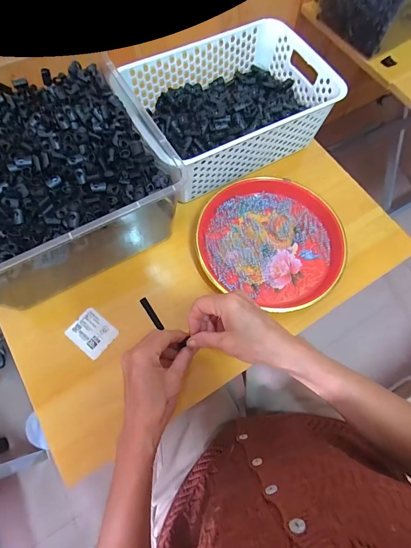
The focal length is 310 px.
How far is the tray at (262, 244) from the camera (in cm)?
47.6
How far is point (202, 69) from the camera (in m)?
0.464
